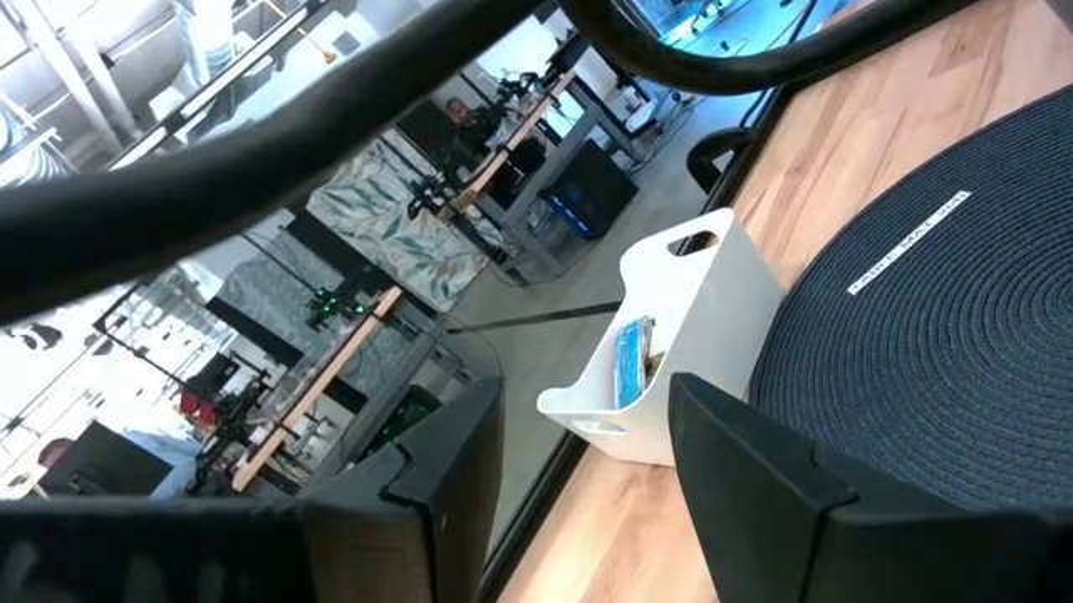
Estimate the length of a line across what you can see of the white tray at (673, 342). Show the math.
Actual size ≈ 20.1 cm
Opposite edges: (607, 452), (742, 226)
Apparent size = √((742 − 607)² + (452 − 226)²) = 263 px
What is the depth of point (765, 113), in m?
0.68
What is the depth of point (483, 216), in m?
3.77
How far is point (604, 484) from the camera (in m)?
0.45
